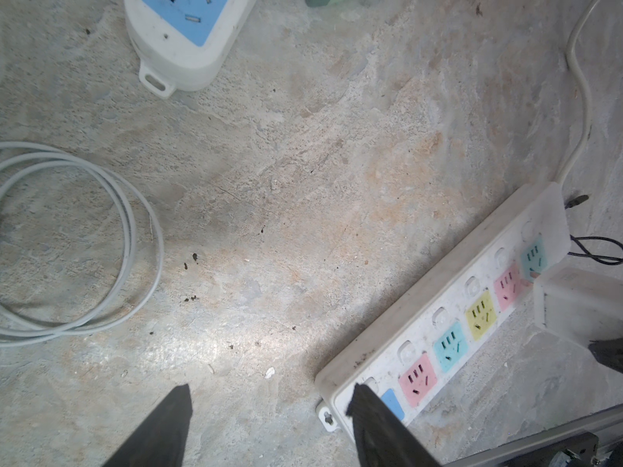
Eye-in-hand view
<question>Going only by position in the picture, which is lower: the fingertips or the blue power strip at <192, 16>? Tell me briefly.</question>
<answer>In the picture, the fingertips appear lower than the blue power strip at <192, 16>.</answer>
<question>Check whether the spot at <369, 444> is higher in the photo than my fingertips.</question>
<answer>No.</answer>
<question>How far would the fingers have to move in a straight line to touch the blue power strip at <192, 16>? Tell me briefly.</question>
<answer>16.9 cm from the fingertips.</answer>
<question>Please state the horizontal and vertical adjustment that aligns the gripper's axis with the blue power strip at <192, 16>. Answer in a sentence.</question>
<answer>Go 4.1 cm to the left and 12.5 cm up.</answer>
